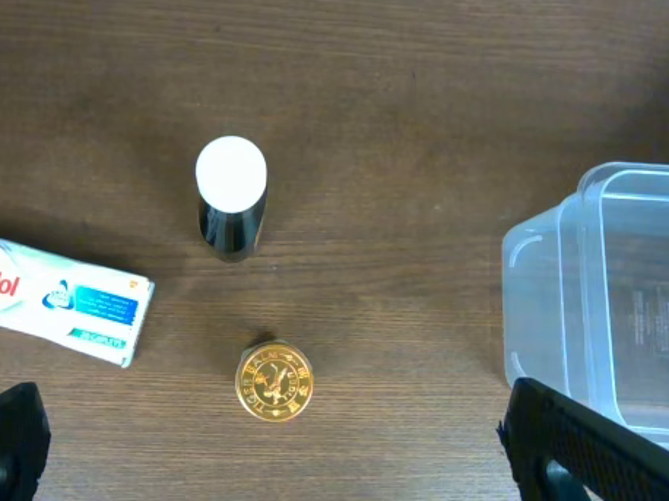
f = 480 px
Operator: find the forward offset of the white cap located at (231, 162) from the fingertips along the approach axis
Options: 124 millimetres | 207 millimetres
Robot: 124 millimetres
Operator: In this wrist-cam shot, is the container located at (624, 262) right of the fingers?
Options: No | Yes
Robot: Yes
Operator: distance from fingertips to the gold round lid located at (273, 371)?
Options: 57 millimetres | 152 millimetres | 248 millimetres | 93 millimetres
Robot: 152 millimetres
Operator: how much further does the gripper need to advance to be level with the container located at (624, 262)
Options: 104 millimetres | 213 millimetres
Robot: 213 millimetres
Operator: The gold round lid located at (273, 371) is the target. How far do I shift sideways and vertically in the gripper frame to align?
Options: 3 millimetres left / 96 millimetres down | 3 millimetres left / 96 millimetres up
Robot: 3 millimetres left / 96 millimetres down
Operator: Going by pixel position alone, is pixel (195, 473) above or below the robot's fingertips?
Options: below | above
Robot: below
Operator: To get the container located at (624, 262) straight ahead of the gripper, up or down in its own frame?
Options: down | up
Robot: down
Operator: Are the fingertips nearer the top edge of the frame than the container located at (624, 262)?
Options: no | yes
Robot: no
